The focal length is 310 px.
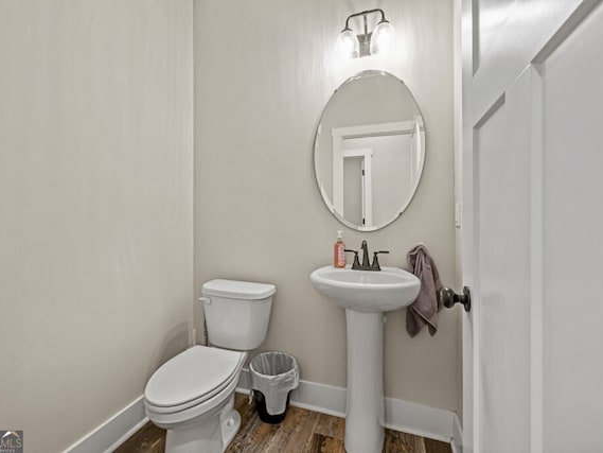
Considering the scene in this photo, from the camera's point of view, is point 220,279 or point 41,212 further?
point 220,279

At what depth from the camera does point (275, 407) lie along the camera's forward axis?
1.71 m

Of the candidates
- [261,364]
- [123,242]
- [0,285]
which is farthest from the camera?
[261,364]

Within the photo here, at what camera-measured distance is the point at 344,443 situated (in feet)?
5.05

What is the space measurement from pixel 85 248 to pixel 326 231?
1217 mm

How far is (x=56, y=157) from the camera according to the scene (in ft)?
4.24

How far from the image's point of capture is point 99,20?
1468 mm

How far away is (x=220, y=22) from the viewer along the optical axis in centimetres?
206

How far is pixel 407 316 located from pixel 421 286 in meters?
0.19

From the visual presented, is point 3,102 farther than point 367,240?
No

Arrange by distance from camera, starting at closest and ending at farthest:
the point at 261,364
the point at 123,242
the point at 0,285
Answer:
1. the point at 0,285
2. the point at 123,242
3. the point at 261,364

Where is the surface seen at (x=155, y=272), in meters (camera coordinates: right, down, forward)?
(-0.86, 0.27, 1.82)

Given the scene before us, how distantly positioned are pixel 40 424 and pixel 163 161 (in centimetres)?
137

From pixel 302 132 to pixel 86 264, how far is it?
4.34 feet

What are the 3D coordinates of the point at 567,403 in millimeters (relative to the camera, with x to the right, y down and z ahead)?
(303, 202, 363)

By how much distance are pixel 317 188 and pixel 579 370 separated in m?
1.57

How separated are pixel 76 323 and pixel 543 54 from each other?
175cm

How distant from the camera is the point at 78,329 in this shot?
1.38 meters

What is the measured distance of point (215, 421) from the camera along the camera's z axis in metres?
1.40

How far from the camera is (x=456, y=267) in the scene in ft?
5.19

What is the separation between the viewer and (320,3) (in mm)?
1816

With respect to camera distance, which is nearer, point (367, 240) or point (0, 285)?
point (0, 285)

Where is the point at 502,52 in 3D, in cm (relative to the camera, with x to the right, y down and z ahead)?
(35, -30, 55)
